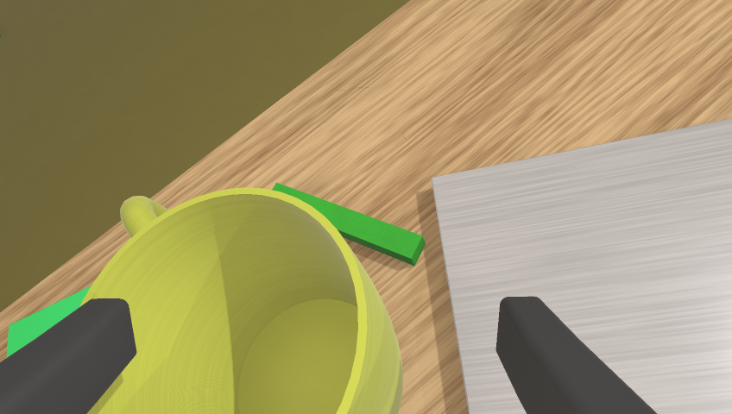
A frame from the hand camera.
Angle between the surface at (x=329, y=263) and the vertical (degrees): 6
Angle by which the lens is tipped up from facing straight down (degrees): 32
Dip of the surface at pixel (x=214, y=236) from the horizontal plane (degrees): 88
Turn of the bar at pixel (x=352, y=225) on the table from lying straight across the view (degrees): 28
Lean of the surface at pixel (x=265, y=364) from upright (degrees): 90
